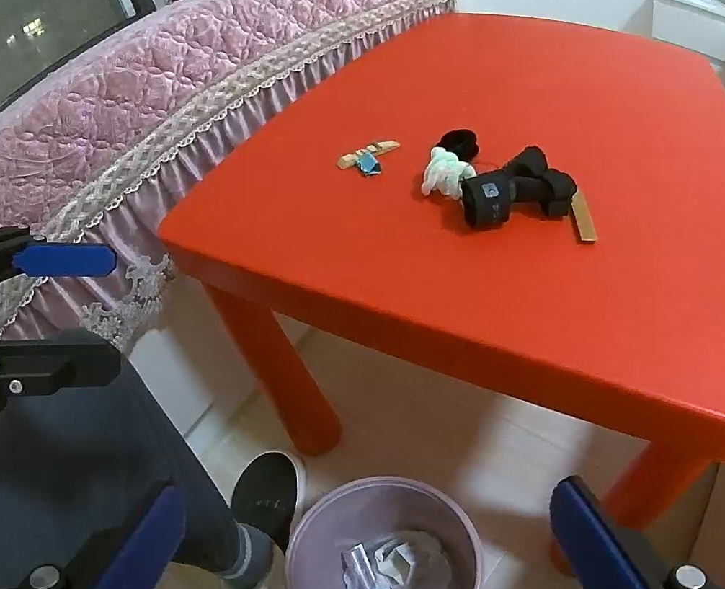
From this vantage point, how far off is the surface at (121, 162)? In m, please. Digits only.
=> 0.423
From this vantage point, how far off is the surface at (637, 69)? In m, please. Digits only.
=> 0.472
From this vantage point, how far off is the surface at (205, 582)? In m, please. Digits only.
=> 0.587
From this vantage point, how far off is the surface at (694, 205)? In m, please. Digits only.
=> 0.279
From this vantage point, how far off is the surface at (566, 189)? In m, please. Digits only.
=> 0.274
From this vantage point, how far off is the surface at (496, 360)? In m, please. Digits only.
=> 0.240
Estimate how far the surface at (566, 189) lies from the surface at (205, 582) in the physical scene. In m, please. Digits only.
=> 0.742
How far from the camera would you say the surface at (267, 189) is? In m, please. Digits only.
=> 0.393
